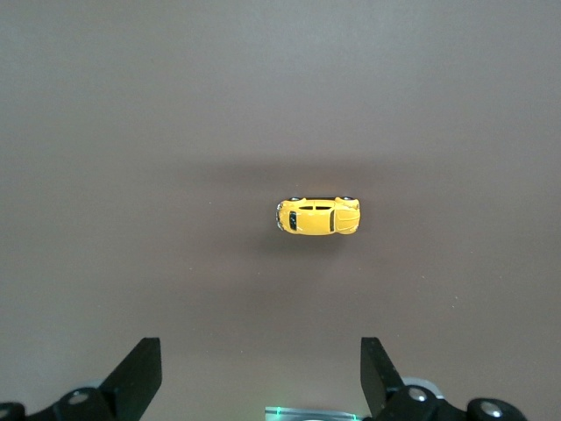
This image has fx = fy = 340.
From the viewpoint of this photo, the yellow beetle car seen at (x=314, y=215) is 42.8 centimeters away.
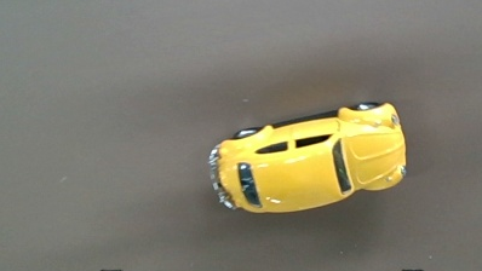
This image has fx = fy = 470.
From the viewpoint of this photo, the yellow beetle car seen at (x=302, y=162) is 23.8 centimeters away.
